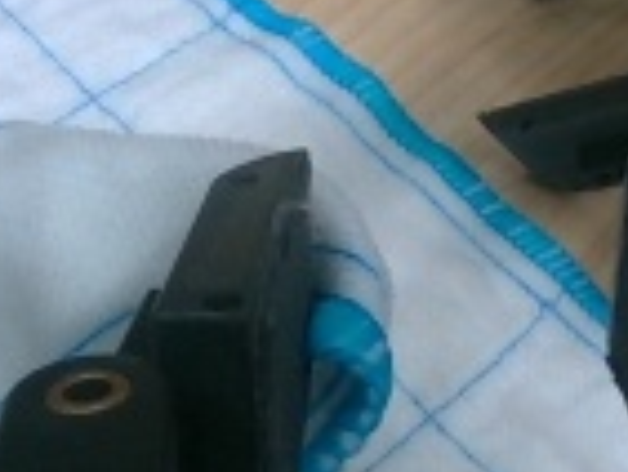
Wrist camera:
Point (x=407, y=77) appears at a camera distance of 21 centimetres.
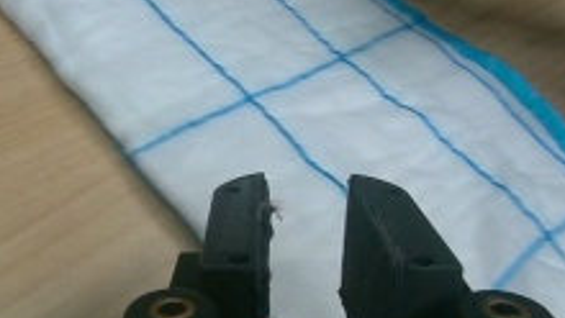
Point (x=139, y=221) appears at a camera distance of 15 centimetres.
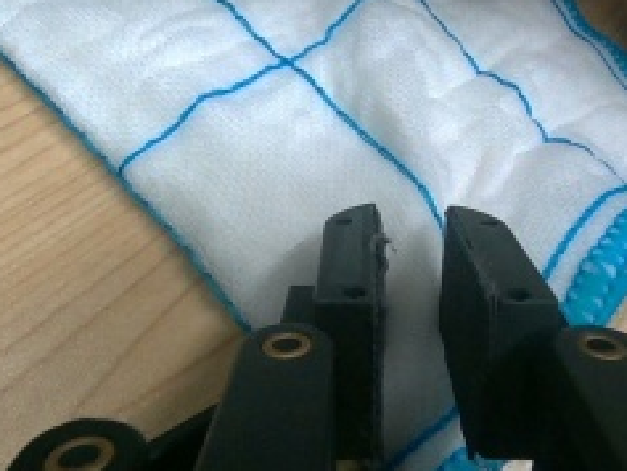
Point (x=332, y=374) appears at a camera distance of 6 centimetres.
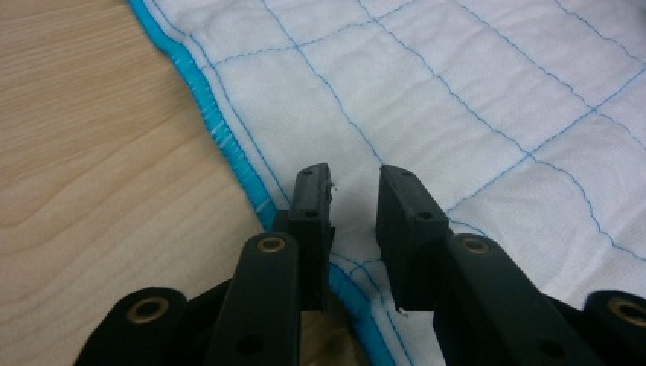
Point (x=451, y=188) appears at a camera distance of 11 centimetres.
